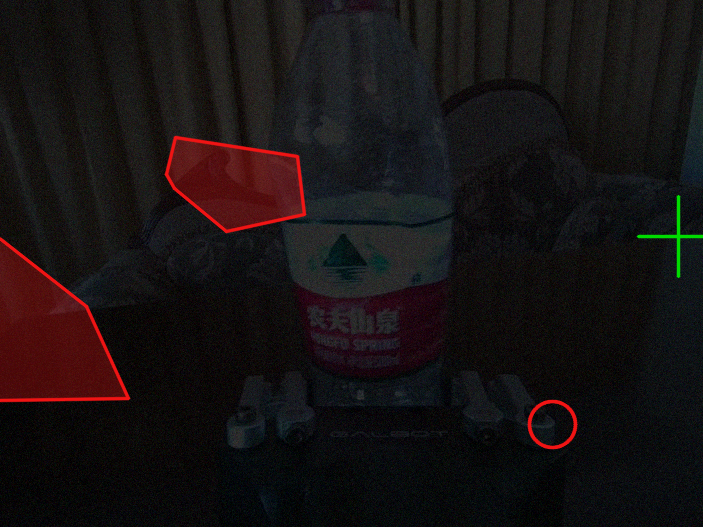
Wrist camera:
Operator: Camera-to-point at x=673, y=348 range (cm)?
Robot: 28
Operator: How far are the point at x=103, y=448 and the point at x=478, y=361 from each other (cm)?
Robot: 22
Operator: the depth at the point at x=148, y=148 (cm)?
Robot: 191
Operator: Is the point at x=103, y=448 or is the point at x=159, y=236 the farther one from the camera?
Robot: point at x=159, y=236
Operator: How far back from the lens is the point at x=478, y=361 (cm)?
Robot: 28
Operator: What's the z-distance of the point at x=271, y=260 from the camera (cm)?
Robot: 132
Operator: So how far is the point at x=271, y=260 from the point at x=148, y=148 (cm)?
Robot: 102
